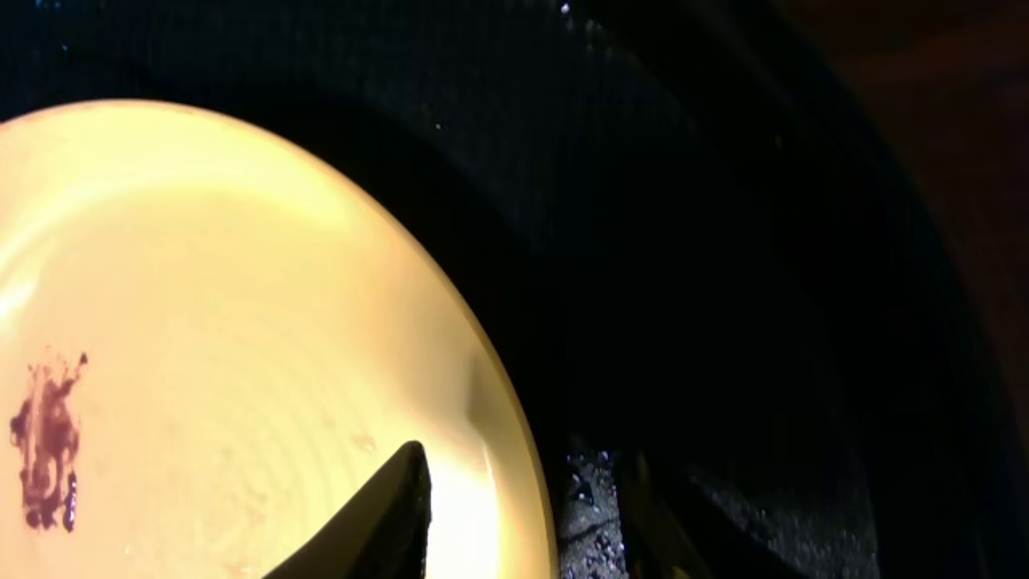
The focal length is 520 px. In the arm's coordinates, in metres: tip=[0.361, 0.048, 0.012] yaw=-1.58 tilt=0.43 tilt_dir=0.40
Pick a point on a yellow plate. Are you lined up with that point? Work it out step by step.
Yellow plate: at (209, 266)
Going straight down, the gripper lands at: (526, 443)
Error right in the image ≈ -0.076 m
Error up in the image ≈ 0.038 m
Image right, in the arm's axes = (cos(yaw), sin(yaw)) = (cos(-1.58), sin(-1.58)) = (-0.009, -1.000)
Image up, in the arm's axes = (-sin(yaw), cos(yaw)) = (1.000, -0.009)
Move = error right × image right + error up × image up = -0.076 × (-0.009, -1.000) + 0.038 × (1.000, -0.009) = (0.039, 0.076) m
New position = tip + move = (0.361, 0.048) + (0.039, 0.076) = (0.400, 0.124) m
Length of the move = √(0.039² + 0.076²) = 0.085 m
Lined up (within 0.02 m)? 0.085 ≥ 0.02, so no
